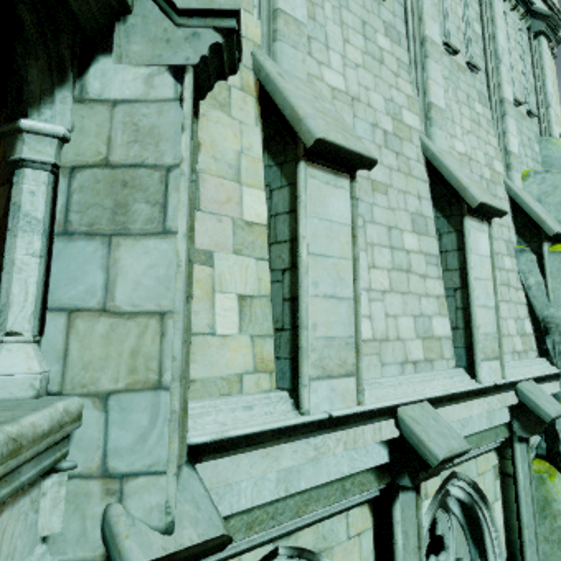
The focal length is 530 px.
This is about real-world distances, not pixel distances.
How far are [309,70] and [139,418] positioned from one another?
168 inches

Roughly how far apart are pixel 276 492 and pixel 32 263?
2590 millimetres

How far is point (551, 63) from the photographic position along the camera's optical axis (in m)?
14.1

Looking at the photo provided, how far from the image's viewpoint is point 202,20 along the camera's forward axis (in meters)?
3.17

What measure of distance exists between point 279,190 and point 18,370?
271 cm

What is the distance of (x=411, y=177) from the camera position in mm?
7126

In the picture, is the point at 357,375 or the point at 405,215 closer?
the point at 357,375

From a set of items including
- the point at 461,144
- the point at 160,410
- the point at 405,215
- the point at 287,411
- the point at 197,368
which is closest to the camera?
the point at 160,410

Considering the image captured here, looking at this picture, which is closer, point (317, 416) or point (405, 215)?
point (317, 416)

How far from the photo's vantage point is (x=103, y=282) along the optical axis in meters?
3.05

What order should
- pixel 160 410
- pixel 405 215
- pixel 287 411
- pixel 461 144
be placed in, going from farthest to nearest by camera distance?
pixel 461 144 → pixel 405 215 → pixel 287 411 → pixel 160 410

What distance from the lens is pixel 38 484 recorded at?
2839 millimetres

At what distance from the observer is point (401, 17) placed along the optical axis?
773 cm

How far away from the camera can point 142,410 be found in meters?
3.03

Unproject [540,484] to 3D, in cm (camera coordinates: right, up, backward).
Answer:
(388, -297, -873)

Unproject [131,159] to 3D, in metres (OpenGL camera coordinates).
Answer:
(-0.91, 0.74, -3.11)

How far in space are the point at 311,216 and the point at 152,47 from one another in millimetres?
2078

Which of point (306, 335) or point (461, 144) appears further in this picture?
point (461, 144)

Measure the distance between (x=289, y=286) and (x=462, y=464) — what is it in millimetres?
4107

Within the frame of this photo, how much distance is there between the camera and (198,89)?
3545 millimetres

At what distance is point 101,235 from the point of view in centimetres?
307

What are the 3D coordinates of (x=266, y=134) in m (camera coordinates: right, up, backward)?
(-0.14, 1.42, -4.92)

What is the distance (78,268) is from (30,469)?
1067 mm
